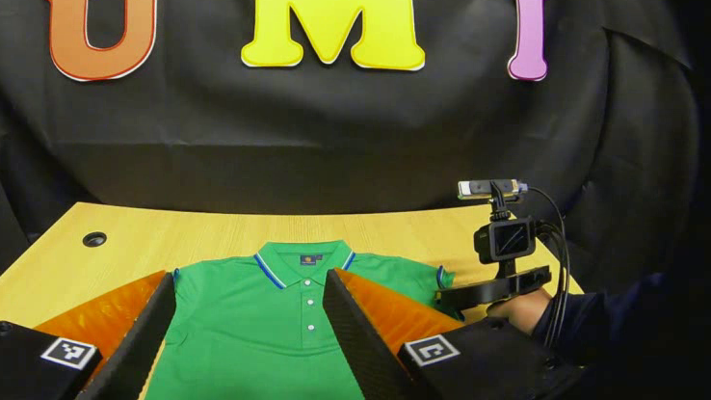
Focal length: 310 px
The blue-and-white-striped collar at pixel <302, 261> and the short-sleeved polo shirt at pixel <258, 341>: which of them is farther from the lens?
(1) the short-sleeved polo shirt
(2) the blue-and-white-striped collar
2
